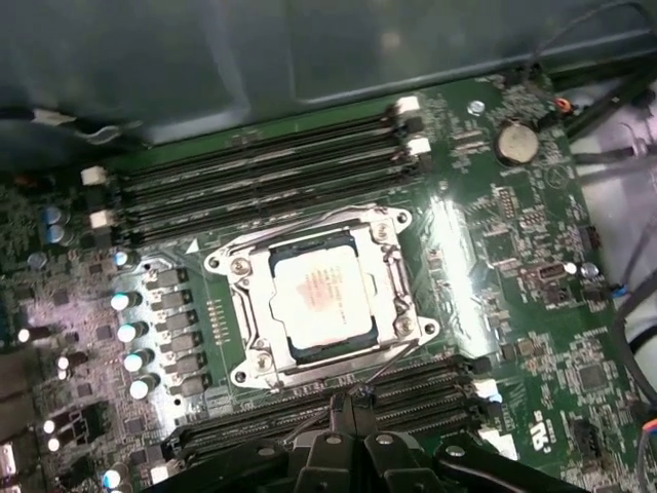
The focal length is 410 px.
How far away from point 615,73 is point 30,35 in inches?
10.99

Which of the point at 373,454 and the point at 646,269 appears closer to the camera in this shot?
the point at 373,454

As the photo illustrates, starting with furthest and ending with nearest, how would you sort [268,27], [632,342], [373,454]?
[632,342] → [268,27] → [373,454]

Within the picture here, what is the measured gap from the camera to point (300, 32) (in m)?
0.142

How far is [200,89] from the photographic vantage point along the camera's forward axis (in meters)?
0.168

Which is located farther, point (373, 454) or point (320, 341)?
point (320, 341)

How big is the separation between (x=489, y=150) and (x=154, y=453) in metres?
0.221

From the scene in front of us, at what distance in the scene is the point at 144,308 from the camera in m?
0.196

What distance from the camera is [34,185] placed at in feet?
0.616

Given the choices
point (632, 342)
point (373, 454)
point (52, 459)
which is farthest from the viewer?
point (632, 342)

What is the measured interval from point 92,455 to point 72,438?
0.014 m

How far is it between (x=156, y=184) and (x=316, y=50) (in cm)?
10.0

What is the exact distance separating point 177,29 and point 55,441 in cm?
17.8

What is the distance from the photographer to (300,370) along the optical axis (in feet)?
0.636

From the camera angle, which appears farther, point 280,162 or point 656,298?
point 656,298

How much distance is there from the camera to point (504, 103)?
0.692 feet

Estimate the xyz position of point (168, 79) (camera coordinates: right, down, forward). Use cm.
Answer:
(-6.1, -6.6, 15.5)

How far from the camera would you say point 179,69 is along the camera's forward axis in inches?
5.87

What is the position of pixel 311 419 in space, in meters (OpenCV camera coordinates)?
(-0.007, 0.079, 0.191)

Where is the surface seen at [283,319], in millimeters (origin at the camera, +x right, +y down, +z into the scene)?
(-20, 32, 191)

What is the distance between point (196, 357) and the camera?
18.9 centimetres

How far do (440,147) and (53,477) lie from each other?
245 millimetres

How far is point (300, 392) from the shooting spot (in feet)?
0.639
